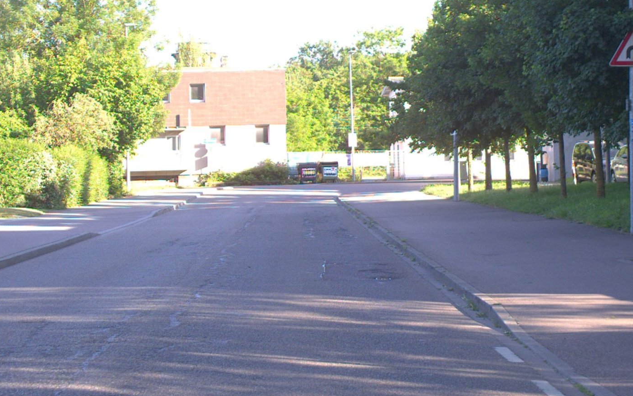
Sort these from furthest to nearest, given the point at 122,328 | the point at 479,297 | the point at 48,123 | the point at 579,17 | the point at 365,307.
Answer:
the point at 48,123, the point at 579,17, the point at 479,297, the point at 365,307, the point at 122,328

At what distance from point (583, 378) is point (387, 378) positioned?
1369mm

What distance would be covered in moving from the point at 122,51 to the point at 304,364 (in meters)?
59.7

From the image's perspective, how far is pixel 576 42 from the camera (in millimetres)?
26775

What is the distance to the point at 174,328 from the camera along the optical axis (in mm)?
13099

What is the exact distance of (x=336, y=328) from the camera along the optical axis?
1330 centimetres

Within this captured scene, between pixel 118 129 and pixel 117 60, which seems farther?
pixel 117 60

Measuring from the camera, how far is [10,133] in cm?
6514

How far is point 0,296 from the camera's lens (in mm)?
17058

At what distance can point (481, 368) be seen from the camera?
10.9 metres

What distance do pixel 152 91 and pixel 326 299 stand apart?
55.7 m

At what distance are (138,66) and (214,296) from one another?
55856 millimetres

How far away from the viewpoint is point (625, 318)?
13.7 metres

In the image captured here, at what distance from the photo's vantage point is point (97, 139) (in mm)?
59351

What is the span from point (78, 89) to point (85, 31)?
9.22 m

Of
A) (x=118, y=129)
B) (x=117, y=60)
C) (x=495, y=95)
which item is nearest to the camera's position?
(x=495, y=95)

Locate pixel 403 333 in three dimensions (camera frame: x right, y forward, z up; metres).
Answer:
(0.73, 12.99, -1.12)

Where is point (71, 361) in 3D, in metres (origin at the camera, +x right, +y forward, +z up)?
(-1.74, 11.09, -1.16)

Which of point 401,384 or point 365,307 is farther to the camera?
point 365,307

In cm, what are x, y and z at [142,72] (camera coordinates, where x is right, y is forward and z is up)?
(-798, 7126, 572)

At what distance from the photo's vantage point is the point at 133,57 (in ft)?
233

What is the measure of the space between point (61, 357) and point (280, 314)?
341cm

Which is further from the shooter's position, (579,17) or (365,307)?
(579,17)
